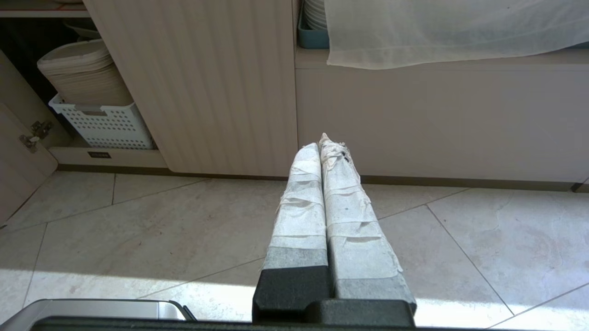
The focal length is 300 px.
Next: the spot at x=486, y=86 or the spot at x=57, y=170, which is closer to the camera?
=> The spot at x=486, y=86
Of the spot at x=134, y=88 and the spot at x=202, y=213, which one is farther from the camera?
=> The spot at x=202, y=213
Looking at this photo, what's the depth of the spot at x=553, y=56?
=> Around 24.5 inches
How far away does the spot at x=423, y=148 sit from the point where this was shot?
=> Around 31.7 inches
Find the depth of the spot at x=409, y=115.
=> Around 28.6 inches
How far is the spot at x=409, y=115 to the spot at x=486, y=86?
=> Around 6.7 inches
